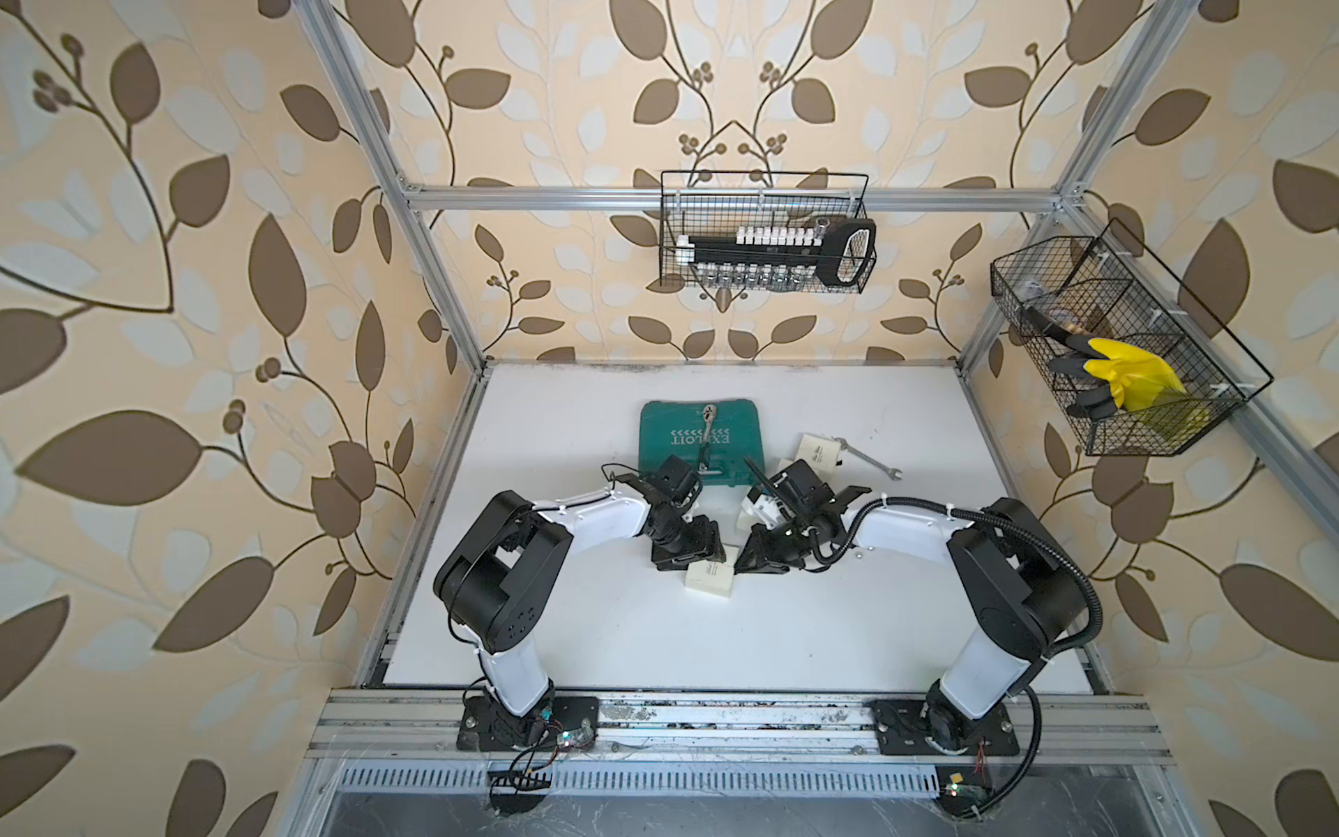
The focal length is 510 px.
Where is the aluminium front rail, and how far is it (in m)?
(349, 728), 0.759 m
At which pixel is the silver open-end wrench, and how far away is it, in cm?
(895, 473), 103.2 cm
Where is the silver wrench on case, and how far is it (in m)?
(708, 413), 1.048 m
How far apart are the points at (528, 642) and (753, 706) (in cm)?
39.3
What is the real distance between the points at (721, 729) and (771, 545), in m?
0.28
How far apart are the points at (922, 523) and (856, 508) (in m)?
0.10
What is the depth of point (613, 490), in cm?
65.4
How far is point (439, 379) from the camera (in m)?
1.07
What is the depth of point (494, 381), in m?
1.21
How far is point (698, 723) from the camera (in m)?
0.76
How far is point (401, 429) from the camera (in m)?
0.97
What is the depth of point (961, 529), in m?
0.52
